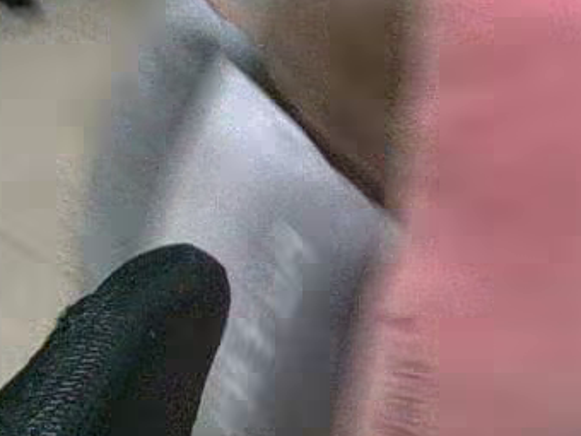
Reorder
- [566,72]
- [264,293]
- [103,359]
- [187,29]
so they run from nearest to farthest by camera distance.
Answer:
[103,359] < [566,72] < [264,293] < [187,29]

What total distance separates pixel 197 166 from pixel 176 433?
0.41 m

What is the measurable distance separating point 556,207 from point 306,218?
16.6 centimetres

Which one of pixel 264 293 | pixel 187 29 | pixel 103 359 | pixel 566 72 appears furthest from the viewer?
pixel 187 29

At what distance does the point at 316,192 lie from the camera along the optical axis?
42.3cm

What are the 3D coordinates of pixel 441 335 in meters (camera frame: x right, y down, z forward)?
(0.070, 0.054, 0.313)

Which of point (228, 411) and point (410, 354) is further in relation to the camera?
point (228, 411)

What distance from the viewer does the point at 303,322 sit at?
41.8 cm

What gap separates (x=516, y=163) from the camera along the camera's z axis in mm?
289

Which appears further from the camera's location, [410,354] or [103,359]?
[410,354]

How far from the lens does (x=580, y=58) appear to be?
0.895ft

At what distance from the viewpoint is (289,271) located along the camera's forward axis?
40.9 cm

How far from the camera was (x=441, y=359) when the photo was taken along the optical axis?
0.31m

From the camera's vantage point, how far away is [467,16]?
294 millimetres

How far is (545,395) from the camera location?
0.29 meters

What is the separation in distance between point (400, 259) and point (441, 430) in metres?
0.08

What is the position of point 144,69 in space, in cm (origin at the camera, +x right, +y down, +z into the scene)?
(-12.5, -13.0, 63.7)

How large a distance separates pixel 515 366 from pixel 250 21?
0.43 metres

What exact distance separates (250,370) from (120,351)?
1.191 ft

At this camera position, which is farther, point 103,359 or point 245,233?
point 245,233

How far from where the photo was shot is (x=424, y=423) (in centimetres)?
32.1

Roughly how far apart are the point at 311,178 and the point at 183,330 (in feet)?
1.15

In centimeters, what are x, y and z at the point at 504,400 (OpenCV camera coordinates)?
(9.6, 8.2, 29.9)
